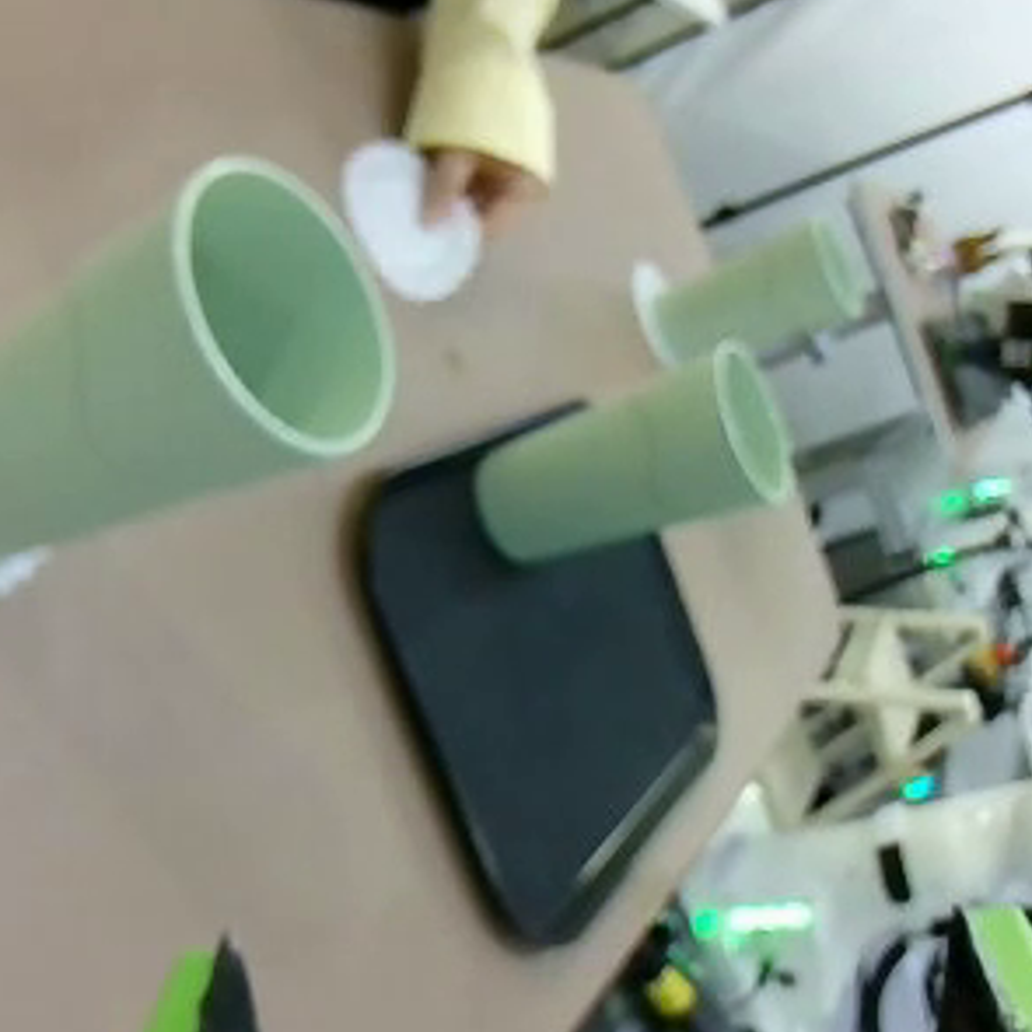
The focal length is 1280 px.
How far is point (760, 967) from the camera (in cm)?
112.5
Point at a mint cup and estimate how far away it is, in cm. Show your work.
Pixel: (271, 320)
Edges: (91, 257), (166, 505)
Size in the image = √((166 − 91)² + (505 − 257)²) = 259 px
Real size ≈ 7.4 cm
Depth = focal length × real size / size in the image = 1280 × 7.4 / 259 = 36.6 cm
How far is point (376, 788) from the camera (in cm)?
56.8
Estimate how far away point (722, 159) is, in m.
3.193
